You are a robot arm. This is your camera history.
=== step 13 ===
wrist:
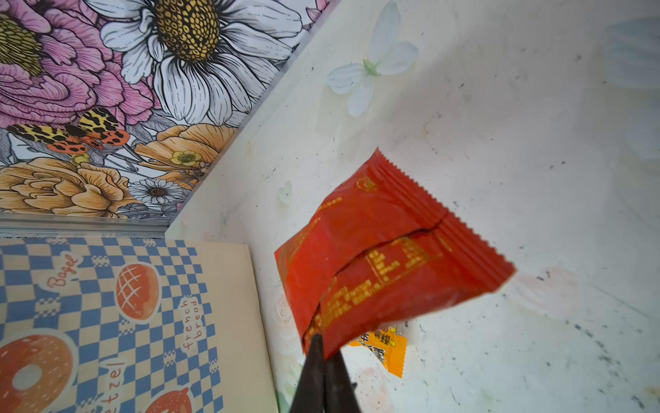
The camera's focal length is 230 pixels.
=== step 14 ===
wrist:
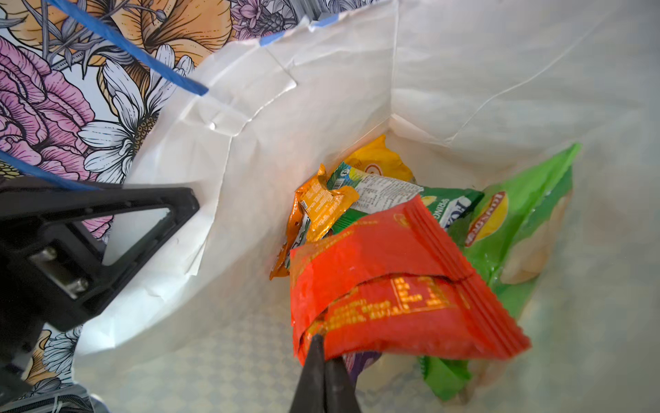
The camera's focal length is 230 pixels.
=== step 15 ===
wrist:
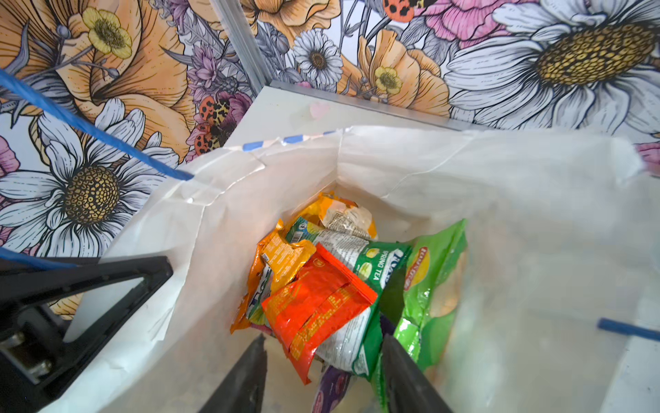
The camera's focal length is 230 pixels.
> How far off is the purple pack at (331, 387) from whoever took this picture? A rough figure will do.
~23 centimetres
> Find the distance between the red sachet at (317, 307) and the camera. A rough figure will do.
~20 centimetres
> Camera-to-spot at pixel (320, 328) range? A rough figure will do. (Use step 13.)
~9 centimetres
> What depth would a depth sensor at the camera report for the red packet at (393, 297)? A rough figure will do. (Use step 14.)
~8 centimetres
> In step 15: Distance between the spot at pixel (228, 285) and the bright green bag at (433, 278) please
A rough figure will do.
~20 centimetres
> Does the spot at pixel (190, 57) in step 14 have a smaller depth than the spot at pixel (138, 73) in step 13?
no
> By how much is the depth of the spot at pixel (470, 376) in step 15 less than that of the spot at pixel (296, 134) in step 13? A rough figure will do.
18 centimetres
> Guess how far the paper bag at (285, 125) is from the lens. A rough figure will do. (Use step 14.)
~18 centimetres
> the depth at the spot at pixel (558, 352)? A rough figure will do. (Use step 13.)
~15 centimetres
